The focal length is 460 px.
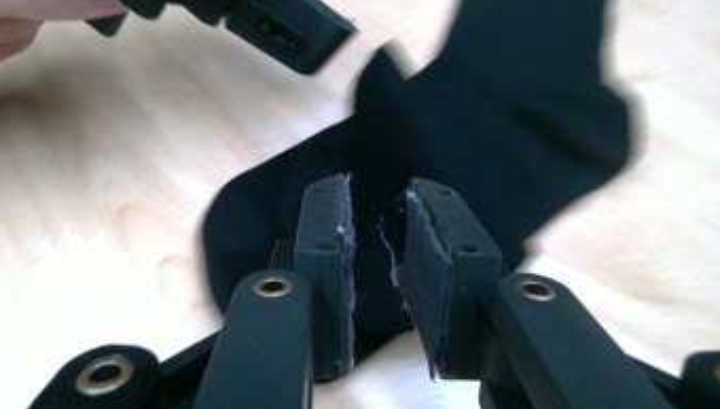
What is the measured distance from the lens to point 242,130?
0.198 metres

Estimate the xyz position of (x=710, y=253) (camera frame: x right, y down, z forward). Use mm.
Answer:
(132, 18, 178)

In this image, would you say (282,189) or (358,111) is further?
(358,111)

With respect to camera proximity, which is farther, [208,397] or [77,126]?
[77,126]

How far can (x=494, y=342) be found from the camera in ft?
0.230

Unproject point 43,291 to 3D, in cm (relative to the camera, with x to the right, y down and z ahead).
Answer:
(-10.7, 2.9, 15.0)

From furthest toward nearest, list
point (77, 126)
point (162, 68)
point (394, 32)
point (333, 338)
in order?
point (394, 32), point (162, 68), point (77, 126), point (333, 338)

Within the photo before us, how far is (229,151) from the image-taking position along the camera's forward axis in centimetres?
19.1

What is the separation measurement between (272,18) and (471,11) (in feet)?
0.502

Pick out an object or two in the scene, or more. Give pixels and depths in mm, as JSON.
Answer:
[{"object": "sock", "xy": [483, 128], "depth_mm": 207}]

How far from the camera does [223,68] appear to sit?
22.0cm

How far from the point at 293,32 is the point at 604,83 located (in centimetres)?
16.4

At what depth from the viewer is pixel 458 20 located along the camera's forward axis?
25.3 cm

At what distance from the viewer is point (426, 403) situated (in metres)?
0.140

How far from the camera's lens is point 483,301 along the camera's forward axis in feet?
0.236

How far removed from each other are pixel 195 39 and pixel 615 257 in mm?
215

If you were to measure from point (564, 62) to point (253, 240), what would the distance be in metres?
0.180

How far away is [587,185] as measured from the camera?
0.633 feet
